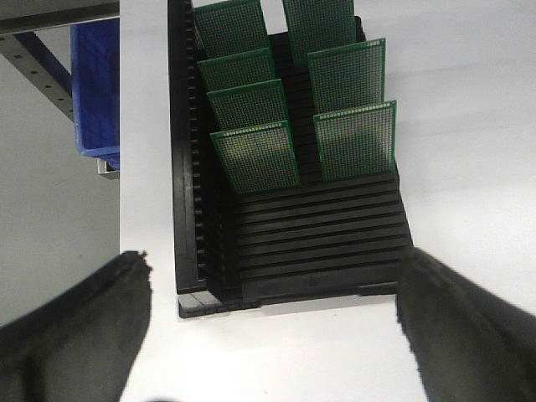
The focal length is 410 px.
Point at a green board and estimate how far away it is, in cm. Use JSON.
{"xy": [354, 137], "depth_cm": 31.6}
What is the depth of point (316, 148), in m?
0.37
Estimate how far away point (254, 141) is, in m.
0.32
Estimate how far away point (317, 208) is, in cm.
34.8
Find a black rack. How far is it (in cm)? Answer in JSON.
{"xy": [319, 239], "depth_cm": 34.0}
